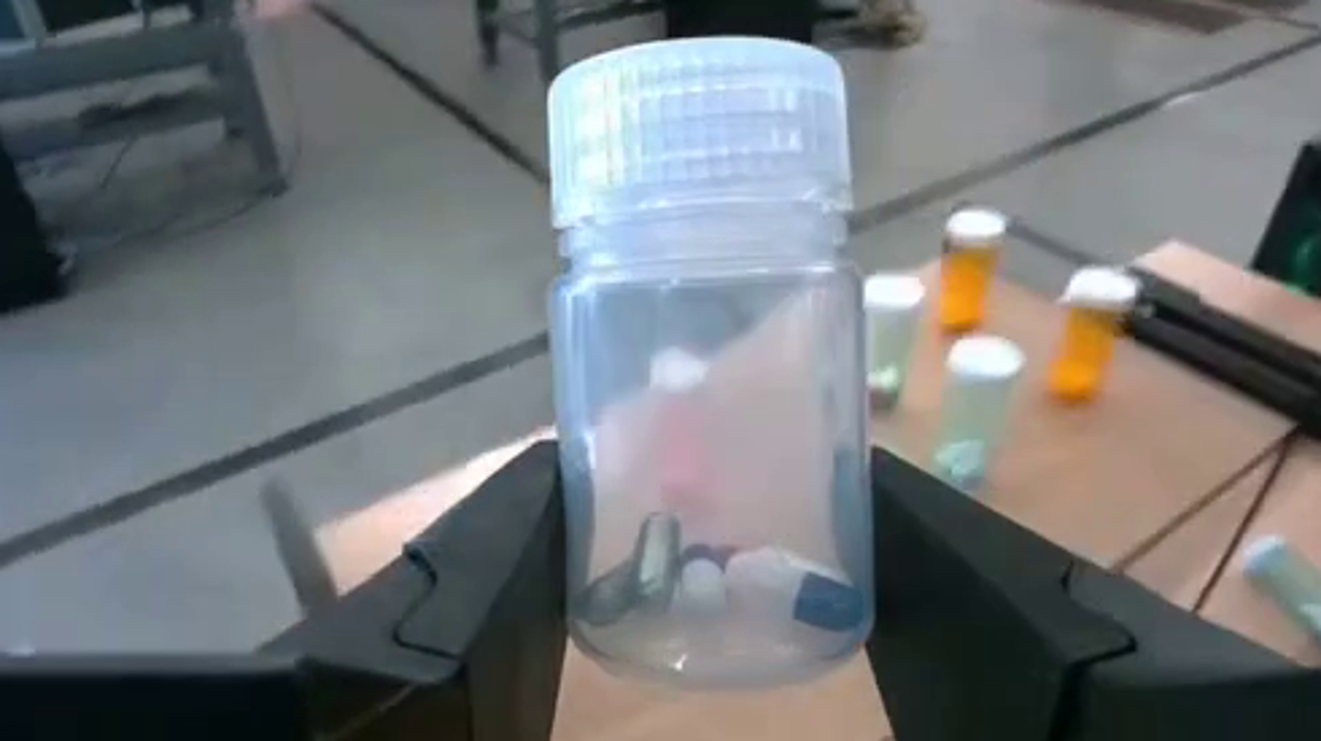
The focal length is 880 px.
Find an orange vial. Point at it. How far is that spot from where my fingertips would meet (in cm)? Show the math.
Where the fingertips would meet: pixel (725, 488), depth ≈ 11.0 cm
Orange vial: pixel (1098, 300), depth ≈ 37.8 cm
Ahead = object depth − fingertip depth = 37.8 − 11.0 = 26.8 cm
Right of the fingertips ≈ 18.7 cm
Down from the fingertips ≈ -3.4 cm
Distance = √(ahead² + right² + down²) = √(26.8² + 18.7² + (-3.4)²) = 32.9 cm
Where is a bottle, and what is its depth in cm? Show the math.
Location: (707, 338)
Edge pixels: (695, 42), (721, 685)
Apparent size = √((721 − 695)² + (685 − 42)²) = 644 px
True size ≈ 6.4 cm
Depth = focal length × true size ÷ apparent size = 880 × 6.4 ÷ 644 = 8.7 cm
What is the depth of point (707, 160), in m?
0.086
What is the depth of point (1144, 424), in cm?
39.4
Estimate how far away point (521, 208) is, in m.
2.744
